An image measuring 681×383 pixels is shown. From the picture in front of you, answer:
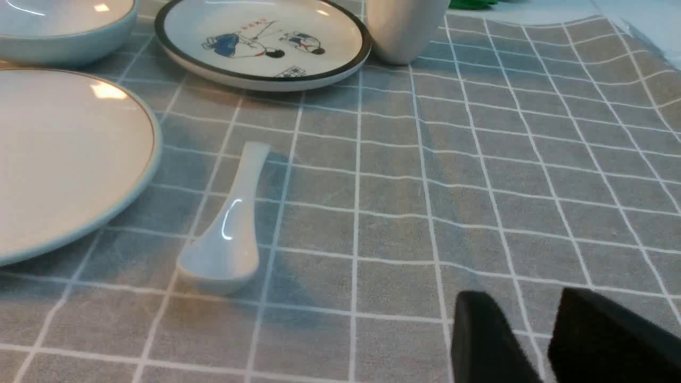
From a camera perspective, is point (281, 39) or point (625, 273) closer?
point (625, 273)

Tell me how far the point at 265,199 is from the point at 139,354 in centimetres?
12.0

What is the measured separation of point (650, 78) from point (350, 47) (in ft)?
1.031

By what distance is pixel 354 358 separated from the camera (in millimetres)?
238

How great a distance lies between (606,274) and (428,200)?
0.120m

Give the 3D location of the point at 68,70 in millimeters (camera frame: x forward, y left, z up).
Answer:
(383, 223, 103)

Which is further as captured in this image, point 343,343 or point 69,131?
point 69,131

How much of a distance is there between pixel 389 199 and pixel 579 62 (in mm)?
339

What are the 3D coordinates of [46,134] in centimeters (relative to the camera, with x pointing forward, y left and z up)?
(31.9, 20.0, 4.4)

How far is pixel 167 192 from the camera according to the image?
303mm

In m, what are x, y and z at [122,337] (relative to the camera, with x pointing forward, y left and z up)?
(0.229, 0.108, -0.065)

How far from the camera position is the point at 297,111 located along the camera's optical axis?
0.388 meters

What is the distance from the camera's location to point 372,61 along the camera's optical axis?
46.7 centimetres

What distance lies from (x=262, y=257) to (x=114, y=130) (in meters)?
0.143

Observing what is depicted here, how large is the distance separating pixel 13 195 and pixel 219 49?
8.50 inches

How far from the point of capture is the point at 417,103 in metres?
0.424

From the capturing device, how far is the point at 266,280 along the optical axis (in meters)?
0.266

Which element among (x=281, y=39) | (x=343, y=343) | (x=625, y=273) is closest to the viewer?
(x=343, y=343)

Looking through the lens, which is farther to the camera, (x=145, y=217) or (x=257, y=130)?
(x=257, y=130)

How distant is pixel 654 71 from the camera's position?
0.504 meters

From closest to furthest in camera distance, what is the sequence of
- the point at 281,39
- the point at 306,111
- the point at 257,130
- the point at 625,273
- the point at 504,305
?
the point at 504,305 → the point at 625,273 → the point at 257,130 → the point at 306,111 → the point at 281,39

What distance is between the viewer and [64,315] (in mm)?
234

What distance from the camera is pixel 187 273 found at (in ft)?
0.765
